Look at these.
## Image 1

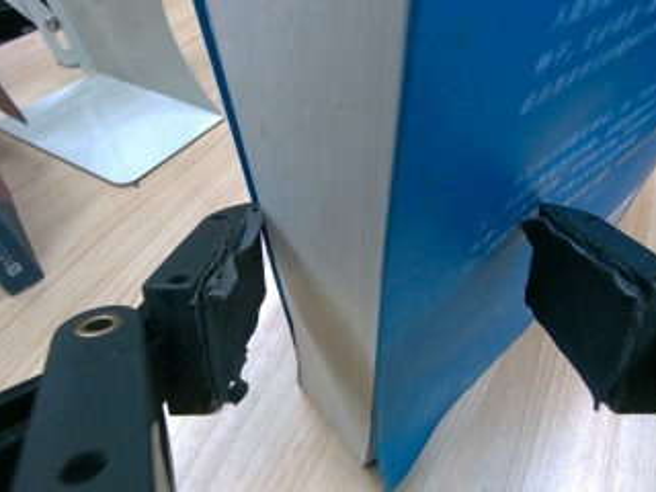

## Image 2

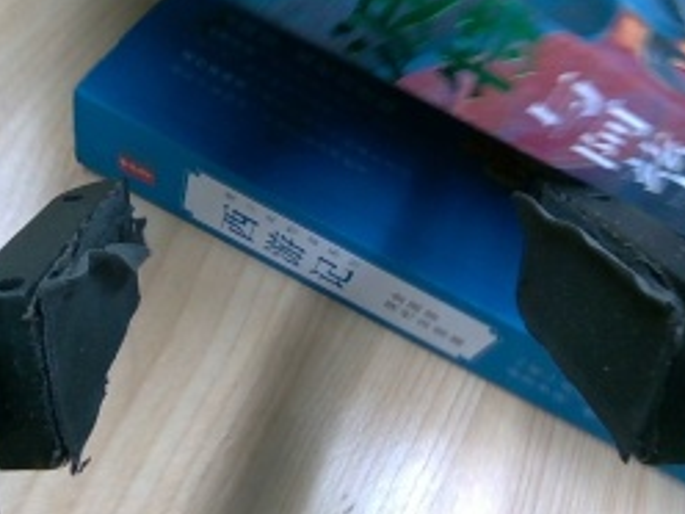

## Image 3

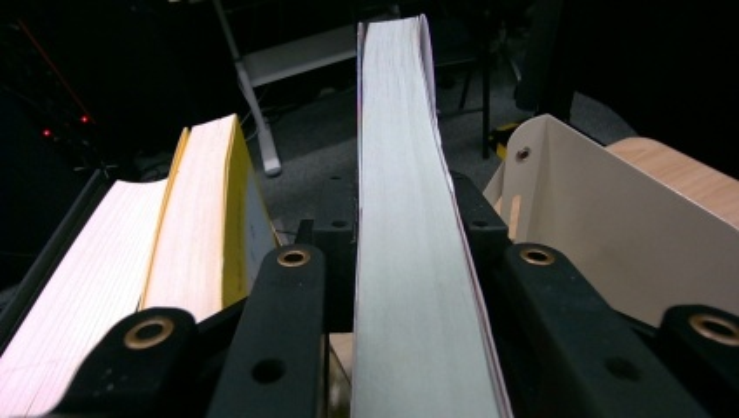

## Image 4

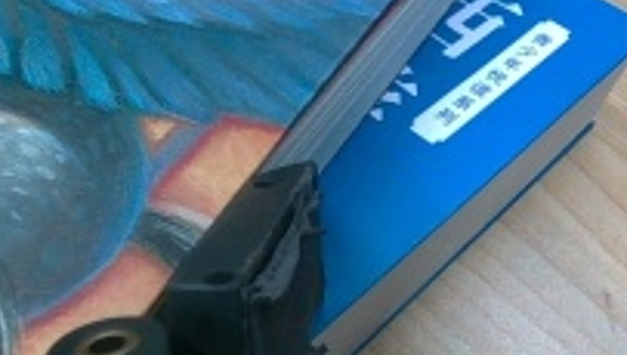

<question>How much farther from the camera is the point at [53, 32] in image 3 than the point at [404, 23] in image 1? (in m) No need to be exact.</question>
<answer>1.31</answer>
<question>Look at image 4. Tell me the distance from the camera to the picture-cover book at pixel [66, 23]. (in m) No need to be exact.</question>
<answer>0.12</answer>
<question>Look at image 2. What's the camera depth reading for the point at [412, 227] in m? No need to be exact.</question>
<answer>0.15</answer>
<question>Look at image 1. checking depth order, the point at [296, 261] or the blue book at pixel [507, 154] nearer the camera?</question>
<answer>blue book at pixel [507, 154]</answer>
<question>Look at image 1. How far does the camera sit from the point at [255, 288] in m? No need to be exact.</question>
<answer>0.10</answer>
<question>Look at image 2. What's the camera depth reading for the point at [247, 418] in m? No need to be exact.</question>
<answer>0.14</answer>
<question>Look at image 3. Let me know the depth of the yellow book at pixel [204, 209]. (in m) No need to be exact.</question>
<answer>0.11</answer>
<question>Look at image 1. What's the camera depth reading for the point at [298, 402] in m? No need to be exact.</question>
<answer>0.17</answer>
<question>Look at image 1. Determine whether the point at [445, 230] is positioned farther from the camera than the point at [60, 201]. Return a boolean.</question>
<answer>false</answer>
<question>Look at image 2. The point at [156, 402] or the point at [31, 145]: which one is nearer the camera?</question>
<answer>point at [156, 402]</answer>
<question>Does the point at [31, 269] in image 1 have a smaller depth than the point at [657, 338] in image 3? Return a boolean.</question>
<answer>false</answer>
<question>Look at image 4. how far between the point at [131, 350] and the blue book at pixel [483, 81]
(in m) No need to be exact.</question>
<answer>0.10</answer>
